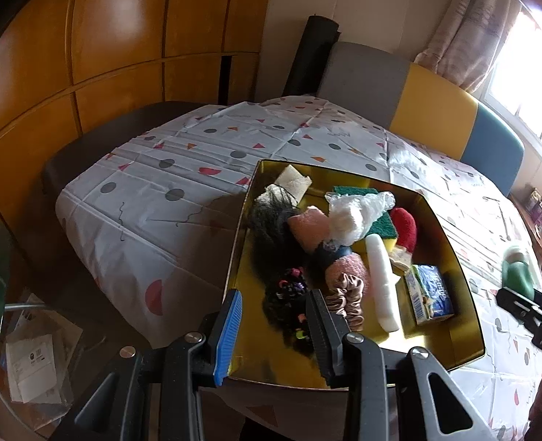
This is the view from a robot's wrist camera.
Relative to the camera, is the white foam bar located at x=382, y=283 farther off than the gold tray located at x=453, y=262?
No.

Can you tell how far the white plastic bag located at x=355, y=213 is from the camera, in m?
From where the picture was taken, the white plastic bag located at x=355, y=213 is about 0.194m away.

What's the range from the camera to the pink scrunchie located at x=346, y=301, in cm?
The estimated depth of the pink scrunchie located at x=346, y=301 from the camera is 17.7cm.

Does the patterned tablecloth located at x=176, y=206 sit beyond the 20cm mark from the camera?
Yes.

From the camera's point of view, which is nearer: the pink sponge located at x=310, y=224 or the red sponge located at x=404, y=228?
Of the pink sponge located at x=310, y=224 and the red sponge located at x=404, y=228, the one in front from the camera's view is the pink sponge.

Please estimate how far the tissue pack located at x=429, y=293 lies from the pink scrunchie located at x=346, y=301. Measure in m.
The 3D distance between the tissue pack located at x=429, y=293 and the pink scrunchie located at x=346, y=301 comes to 0.120m.

